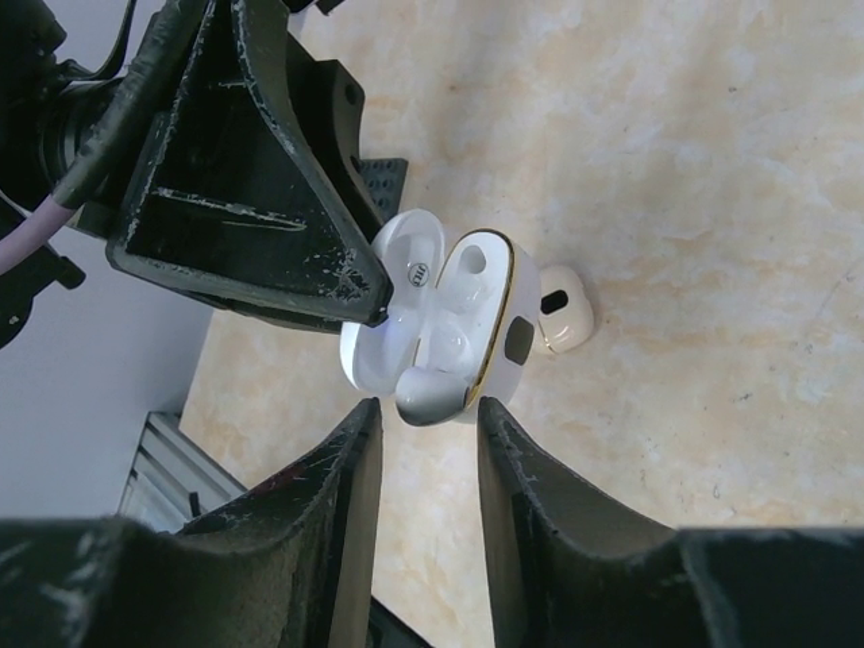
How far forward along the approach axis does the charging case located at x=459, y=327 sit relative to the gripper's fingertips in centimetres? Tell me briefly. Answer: About 2.3cm.
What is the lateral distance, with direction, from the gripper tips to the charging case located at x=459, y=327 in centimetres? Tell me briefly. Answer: It comes to 0.8cm right.
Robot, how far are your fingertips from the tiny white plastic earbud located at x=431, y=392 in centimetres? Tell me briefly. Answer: Approximately 0.4cm.
